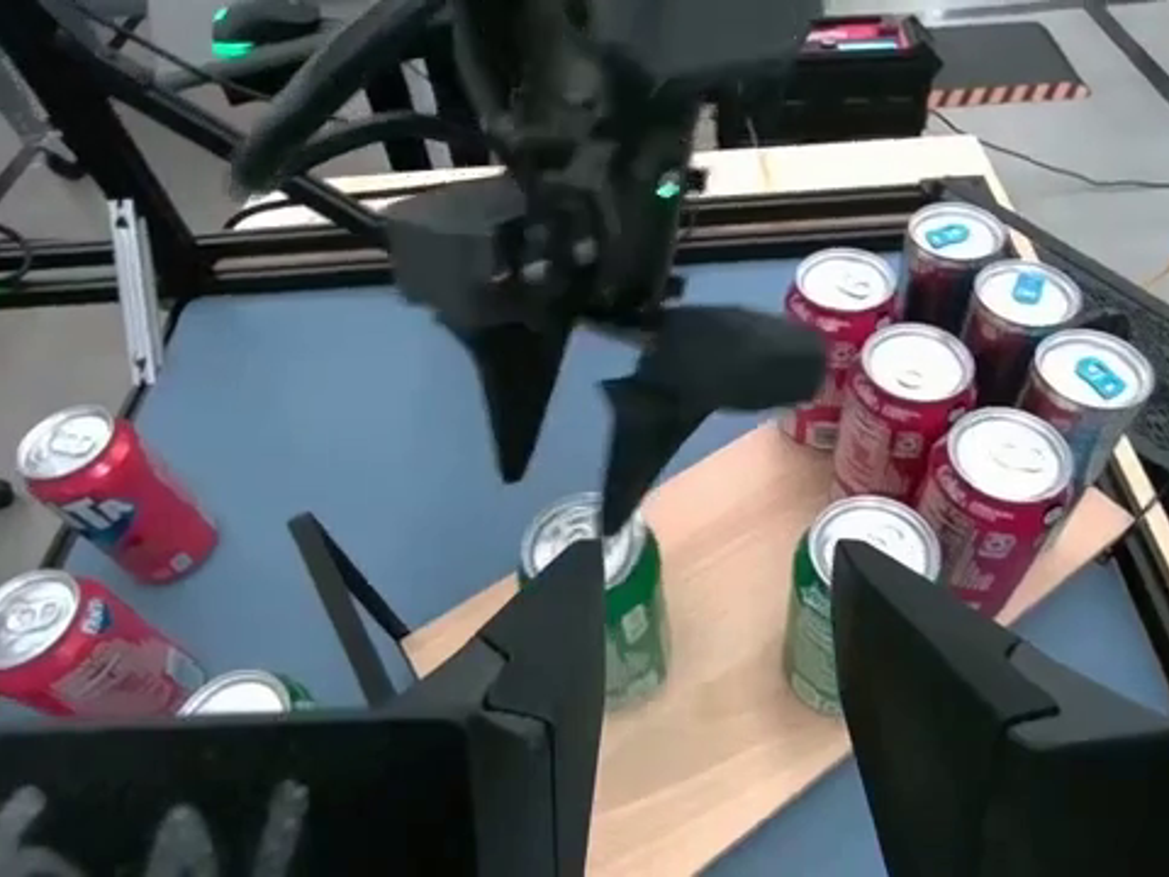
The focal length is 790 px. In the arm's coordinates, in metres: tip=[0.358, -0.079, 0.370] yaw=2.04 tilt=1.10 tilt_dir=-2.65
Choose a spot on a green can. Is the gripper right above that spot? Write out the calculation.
Green can: pixel (627, 658)
Going straight down, the gripper lands: below the picture
Error right in the picture ≈ -0.036 m
Error up in the picture ≈ 0.121 m
Picture right, in the arm's axes = (cos(yaw), sin(yaw)) = (cos(2.04), sin(2.04)) = (-0.452, 0.892)
Picture up, in the arm's axes = (-sin(yaw), cos(yaw)) = (-0.892, -0.452)
Move = error right × picture right + error up × picture up = -0.036 × (-0.452, 0.892) + 0.121 × (-0.892, -0.452) = (-0.092, -0.087) m
Target = tip + move = (0.358, -0.079) + (-0.092, -0.087) = (0.266, -0.166) m
Length of the move = √((-0.092)² + (-0.087)²) = 0.127 m
Lined up (within 0.02 m)? 0.127 ≥ 0.02, so no
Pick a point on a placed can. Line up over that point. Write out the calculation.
Placed can: pixel (870, 520)
Going straight down, the gripper lands: below the picture
Error right in the picture ≈ 0.076 m
Error up in the picture ≈ 0.147 m
Picture right, in the arm's axes = (cos(yaw), sin(yaw)) = (cos(2.04), sin(2.04)) = (-0.452, 0.892)
Picture up, in the arm's axes = (-sin(yaw), cos(yaw)) = (-0.892, -0.452)
Move = error right × picture right + error up × picture up = 0.076 × (-0.452, 0.892) + 0.147 × (-0.892, -0.452) = (-0.165, 0.001) m
Target = tip + move = (0.358, -0.079) + (-0.165, 0.001) = (0.193, -0.078) m
Length of the move = √((-0.165)² + 0.001²) = 0.165 m
Lined up already (within 0.02 m)? 0.165 ≥ 0.02, so no
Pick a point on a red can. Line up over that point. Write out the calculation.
Red can: pixel (999, 464)
Going straight down, the gripper lands: below the picture
Error right in the picture ≈ 0.139 m
Error up in the picture ≈ 0.175 m
Picture right, in the arm's axes = (cos(yaw), sin(yaw)) = (cos(2.04), sin(2.04)) = (-0.452, 0.892)
Picture up, in the arm's axes = (-sin(yaw), cos(yaw)) = (-0.892, -0.452)
Move = error right × picture right + error up × picture up = 0.139 × (-0.452, 0.892) + 0.175 × (-0.892, -0.452) = (-0.219, 0.045) m
Target = tip + move = (0.358, -0.079) + (-0.219, 0.045) = (0.139, -0.034) m
Length of the move = √((-0.219)² + 0.045²) = 0.224 m
Lined up already (within 0.02 m)? 0.224 ≥ 0.02, so no
